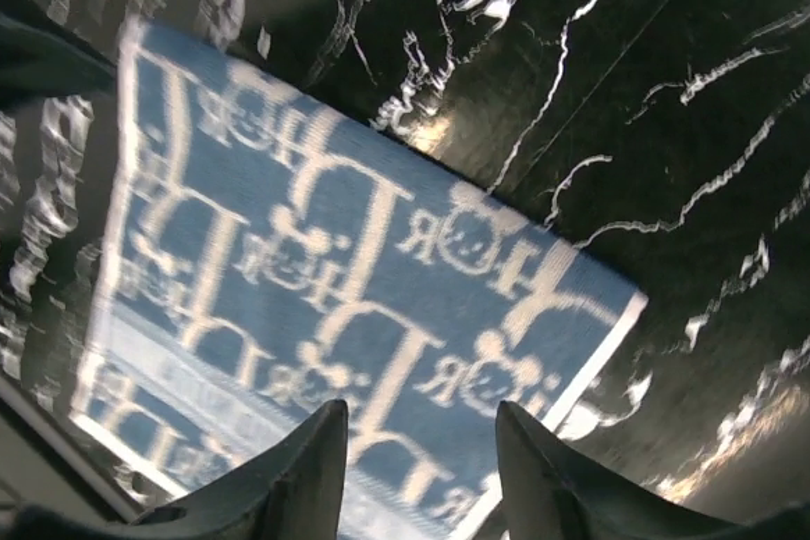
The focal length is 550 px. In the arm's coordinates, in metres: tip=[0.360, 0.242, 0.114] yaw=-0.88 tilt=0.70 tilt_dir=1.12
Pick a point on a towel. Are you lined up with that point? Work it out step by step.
Towel: pixel (297, 263)
Going straight down, the gripper lands at: (498, 332)
Error right in the image ≈ -0.098 m
Error up in the image ≈ 0.028 m
Image right, in the arm's axes = (cos(yaw), sin(yaw)) = (cos(-0.88), sin(-0.88)) = (0.637, -0.771)
Image up, in the arm's axes = (-sin(yaw), cos(yaw)) = (0.771, 0.637)
Move = error right * image right + error up * image up = -0.098 * (0.637, -0.771) + 0.028 * (0.771, 0.637) = (-0.041, 0.093) m
Target = tip + move = (0.360, 0.242) + (-0.041, 0.093) = (0.319, 0.335) m
Distance to move = sqrt((-0.041)^2 + 0.093^2) = 0.102 m
Lined up (within 0.02 m)? 0.102 >= 0.02, so no
